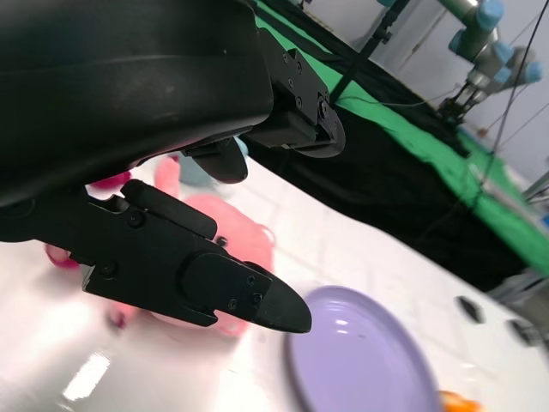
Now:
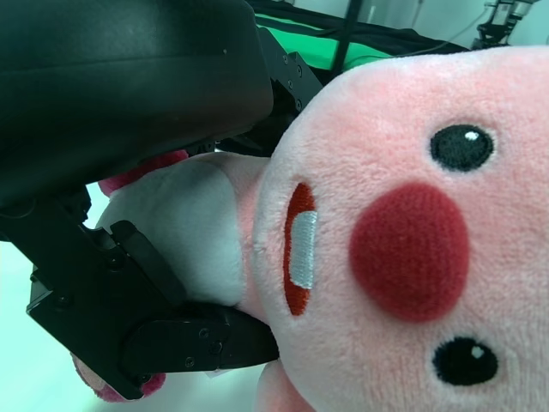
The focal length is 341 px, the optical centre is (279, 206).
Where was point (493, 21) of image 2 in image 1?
[457, 99]
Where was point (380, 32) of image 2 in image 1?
[373, 74]
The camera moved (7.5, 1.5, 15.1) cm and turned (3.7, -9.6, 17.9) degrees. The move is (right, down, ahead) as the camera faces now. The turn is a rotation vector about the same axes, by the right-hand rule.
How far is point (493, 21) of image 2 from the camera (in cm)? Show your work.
Same point in image 1: (457, 99)
Lens distortion: small
Without the rotation = (457, 99) rotated by (-3.7, 9.6, -17.9) degrees = (487, 51)
Disparity in y = 51 − 21 = 30 px
Pixels from centre = 51 − 206 = -155 px
Depth = (focal length × move down − pixels from centre × move ahead) / disparity = (341 × 1.5 − (-155) × 15.1) / 30 = (511.5 − (-2340.5)) / 30 = 2852 / 30 = 95.1 cm
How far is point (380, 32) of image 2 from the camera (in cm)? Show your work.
Same point in image 1: (373, 74)
Lens distortion: small
Without the rotation = (373, 74) rotated by (-3.7, 9.6, -17.9) degrees = (389, 61)
Disparity in y = 61 − 32 = 29 px
Pixels from centre = 61 − 206 = -145 px
Depth = (focal length × move down − pixels from centre × move ahead) / disparity = (341 × 1.5 − (-145) × 15.1) / 29 = (511.5 − (-2189.5)) / 29 = 2701 / 29 = 93.1 cm
